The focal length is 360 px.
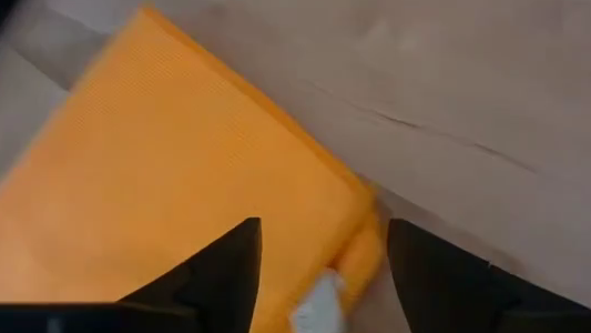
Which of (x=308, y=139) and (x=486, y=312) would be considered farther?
(x=308, y=139)

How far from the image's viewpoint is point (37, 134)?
9.94 inches

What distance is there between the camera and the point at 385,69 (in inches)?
5.94

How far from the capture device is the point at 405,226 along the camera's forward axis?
98mm

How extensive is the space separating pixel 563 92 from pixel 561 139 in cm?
1.7

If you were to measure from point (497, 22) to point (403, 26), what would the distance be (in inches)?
1.42

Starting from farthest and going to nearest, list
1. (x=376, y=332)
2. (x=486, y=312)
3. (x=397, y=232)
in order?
(x=376, y=332), (x=397, y=232), (x=486, y=312)

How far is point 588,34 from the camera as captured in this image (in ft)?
0.399

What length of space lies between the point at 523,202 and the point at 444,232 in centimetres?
2.7

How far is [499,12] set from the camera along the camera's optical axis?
0.138 m

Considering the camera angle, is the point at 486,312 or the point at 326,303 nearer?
the point at 486,312

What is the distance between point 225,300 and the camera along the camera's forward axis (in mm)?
66

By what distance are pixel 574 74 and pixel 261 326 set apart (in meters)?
0.141

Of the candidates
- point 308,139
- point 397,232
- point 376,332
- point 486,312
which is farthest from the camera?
point 308,139

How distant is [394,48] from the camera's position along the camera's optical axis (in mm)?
152

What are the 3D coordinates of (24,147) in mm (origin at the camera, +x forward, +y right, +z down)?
(254, -191, -14)

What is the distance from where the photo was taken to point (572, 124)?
0.115 metres

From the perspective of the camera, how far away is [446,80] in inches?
5.44

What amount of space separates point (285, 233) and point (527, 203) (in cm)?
8.5

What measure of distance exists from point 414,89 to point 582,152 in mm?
60

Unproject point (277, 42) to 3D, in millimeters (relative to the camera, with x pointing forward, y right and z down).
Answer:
(181, -9, -62)

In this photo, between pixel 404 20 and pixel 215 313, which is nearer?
pixel 215 313

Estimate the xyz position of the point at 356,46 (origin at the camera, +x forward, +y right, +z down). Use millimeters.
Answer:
(161, 27, -54)
